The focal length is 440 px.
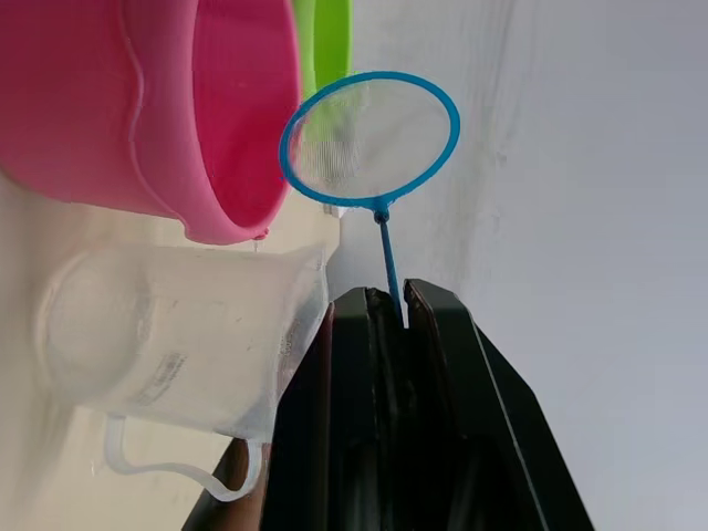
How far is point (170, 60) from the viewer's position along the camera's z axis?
0.393 feet

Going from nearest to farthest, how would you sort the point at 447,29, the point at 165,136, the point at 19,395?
the point at 165,136 < the point at 19,395 < the point at 447,29

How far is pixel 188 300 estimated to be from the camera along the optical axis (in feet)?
0.655

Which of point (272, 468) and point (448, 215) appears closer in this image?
point (272, 468)

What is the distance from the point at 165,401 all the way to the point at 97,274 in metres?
0.069

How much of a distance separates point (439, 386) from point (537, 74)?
67.4cm

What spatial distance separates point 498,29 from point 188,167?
0.619m

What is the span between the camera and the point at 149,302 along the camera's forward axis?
20.2cm

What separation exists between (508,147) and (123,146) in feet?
2.048

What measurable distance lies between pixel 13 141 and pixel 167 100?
0.065 m

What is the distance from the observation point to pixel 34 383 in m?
0.197

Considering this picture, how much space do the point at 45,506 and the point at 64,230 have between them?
0.445 ft

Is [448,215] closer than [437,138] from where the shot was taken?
No

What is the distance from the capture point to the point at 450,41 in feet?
2.055

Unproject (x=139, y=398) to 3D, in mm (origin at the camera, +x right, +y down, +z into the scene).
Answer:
(-99, 63, 199)

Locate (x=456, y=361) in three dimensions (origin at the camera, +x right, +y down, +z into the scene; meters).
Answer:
(0.015, 0.014, 0.064)

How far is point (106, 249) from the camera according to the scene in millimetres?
218

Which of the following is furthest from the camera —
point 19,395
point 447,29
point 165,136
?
point 447,29

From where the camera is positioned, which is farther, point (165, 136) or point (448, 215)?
point (448, 215)

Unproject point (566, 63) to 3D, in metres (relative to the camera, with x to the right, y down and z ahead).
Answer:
(0.300, -0.280, 0.601)

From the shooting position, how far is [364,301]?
0.081 m

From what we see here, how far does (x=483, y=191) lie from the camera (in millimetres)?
689

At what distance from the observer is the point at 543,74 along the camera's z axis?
24.18 inches
